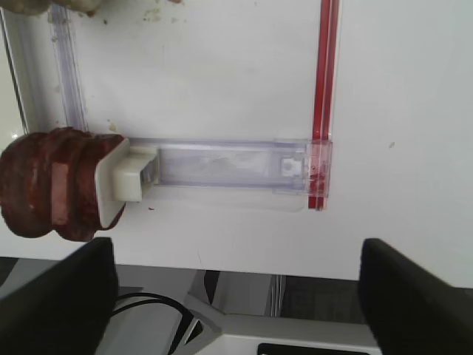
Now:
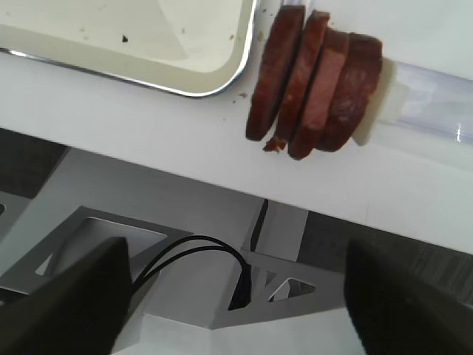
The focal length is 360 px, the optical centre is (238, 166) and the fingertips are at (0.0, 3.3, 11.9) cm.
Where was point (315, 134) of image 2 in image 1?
[67, 226]
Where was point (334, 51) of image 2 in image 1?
[58, 163]
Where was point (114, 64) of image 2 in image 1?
out of view
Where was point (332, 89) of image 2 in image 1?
[65, 192]
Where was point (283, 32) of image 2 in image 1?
[4, 165]
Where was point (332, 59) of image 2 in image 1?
[58, 169]
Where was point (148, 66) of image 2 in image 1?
out of view
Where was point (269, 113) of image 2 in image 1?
[26, 219]
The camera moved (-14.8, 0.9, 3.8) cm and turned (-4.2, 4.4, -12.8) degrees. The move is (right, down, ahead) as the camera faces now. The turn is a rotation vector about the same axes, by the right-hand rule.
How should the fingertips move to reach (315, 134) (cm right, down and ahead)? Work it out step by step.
In image 1: (67, 226)
Lens distortion: small
Corrected for the turn = (67, 226) rotated by (4.2, -4.4, 12.8) degrees = (26, 158)
Parallax in x = 26 − 315 = -289 px
Pixels from centre = 26 − 238 = -212 px
Depth = (focal length × move right − pixels from centre × move ahead) ÷ parallax = (360 × (-14.8) − (-212) × 3.8) ÷ (-289) = (-5328 − (-805.6)) ÷ (-289) = -4522.4 ÷ (-289) = 15.6 cm
Right of the camera = (x − centre x) × depth ÷ focal length = (315 − 238) × 15.6 ÷ 360 = 3.3 cm
Down from the camera = (y − centre y) × depth ÷ focal length = (134 − 166) × 15.6 ÷ 360 = -1.4 cm
Offset = (right, down, depth) − fingertips = (3.3, -1.4, 15.6) − (0.0, 3.3, 11.9) = (3.3, -4.7, 3.7) cm
Between the fingers? no
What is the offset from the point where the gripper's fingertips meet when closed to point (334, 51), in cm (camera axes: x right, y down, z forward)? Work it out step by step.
In image 1: (58, 163)
Lens distortion: small
Corrected for the turn = (58, 163) rotated by (4.2, -4.4, 12.8) degrees = (29, 91)
Parallax in x = 29 − 334 = -305 px
Pixels from centre = 29 − 238 = -209 px
Depth = (focal length × move right − pixels from centre × move ahead) ÷ parallax = (360 × (-14.8) − (-209) × 3.8) ÷ (-305) = (-5328 − (-794.2)) ÷ (-305) = -4533.8 ÷ (-305) = 14.9 cm
Right of the camera = (x − centre x) × depth ÷ focal length = (334 − 238) × 14.9 ÷ 360 = 4.0 cm
Down from the camera = (y − centre y) × depth ÷ focal length = (51 − 166) × 14.9 ÷ 360 = -4.8 cm
Offset = (right, down, depth) − fingertips = (4.0, -4.8, 14.9) − (0.0, 3.3, 11.9) = (4.0, -8.1, 3.0) cm
Between the fingers? no
